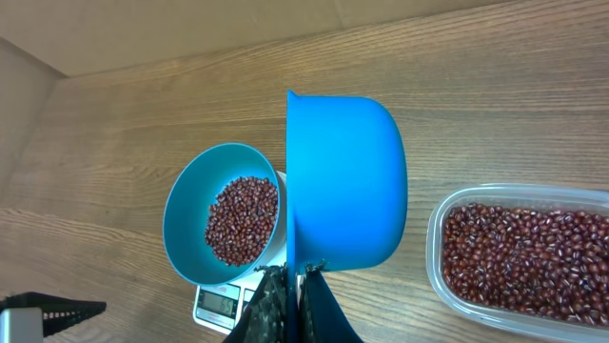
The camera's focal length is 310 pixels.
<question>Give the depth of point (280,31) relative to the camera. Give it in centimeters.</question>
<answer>53.7 centimeters.</answer>
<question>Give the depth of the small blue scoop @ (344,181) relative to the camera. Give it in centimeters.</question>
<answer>9.1 centimeters.</answer>
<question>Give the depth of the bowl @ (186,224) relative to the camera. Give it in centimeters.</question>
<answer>40.5 centimeters.</answer>
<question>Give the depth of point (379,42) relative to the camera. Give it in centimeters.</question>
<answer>46.5 centimeters.</answer>
